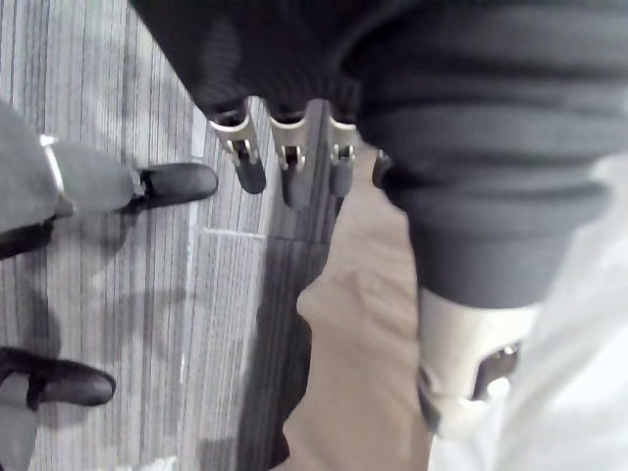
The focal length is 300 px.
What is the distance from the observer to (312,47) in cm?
6.5

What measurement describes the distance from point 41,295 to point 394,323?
0.561m

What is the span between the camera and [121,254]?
511mm

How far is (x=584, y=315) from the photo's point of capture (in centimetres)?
16.5

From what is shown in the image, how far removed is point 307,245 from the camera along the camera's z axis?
642 millimetres

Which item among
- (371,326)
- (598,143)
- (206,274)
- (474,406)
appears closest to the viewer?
(598,143)

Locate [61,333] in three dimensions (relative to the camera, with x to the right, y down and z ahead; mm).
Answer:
(-443, 152, 495)

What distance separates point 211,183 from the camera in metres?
0.530

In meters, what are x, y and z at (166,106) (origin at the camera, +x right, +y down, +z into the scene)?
(-0.265, -0.231, 0.498)

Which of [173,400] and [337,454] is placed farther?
[173,400]

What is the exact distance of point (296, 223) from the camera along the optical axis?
0.625 meters

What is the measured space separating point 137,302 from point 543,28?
2.058 ft

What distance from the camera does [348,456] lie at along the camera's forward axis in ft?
1.173

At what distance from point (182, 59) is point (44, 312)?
608 millimetres

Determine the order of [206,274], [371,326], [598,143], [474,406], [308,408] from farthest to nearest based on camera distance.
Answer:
[206,274] > [308,408] > [371,326] > [474,406] > [598,143]

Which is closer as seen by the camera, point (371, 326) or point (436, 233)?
point (436, 233)

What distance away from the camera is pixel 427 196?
6.0 centimetres

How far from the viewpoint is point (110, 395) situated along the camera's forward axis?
0.533 m

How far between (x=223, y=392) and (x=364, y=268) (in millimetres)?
456

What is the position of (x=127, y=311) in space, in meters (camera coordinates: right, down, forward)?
(-0.352, 0.122, 0.528)

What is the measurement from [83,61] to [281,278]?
1.585ft

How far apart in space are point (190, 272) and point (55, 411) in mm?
325

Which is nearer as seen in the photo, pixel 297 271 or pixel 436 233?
pixel 436 233
